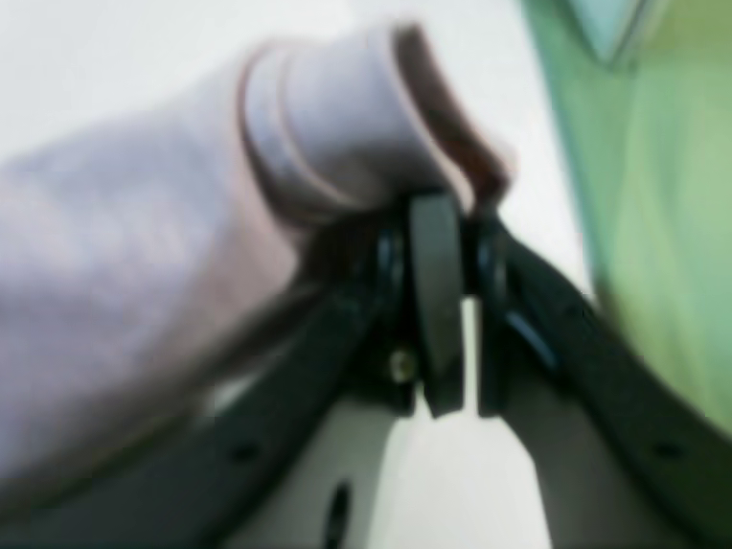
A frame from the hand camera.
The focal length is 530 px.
In camera coordinates, the spot at pixel (155, 73) has a depth of 0.321 m.
Between the spot at pixel (340, 444) and the spot at pixel (545, 239), the one closer to the camera is the spot at pixel (340, 444).
The depth of the spot at pixel (555, 178) is 0.285 m.
The spot at pixel (693, 48) appears at a camera distance of 0.327 m.
Checking the spot at pixel (198, 20) against the spot at pixel (276, 520), the one with less depth is the spot at pixel (276, 520).
Measured point to point, the spot at pixel (198, 20) and the spot at pixel (555, 178) are 0.235 m apart.
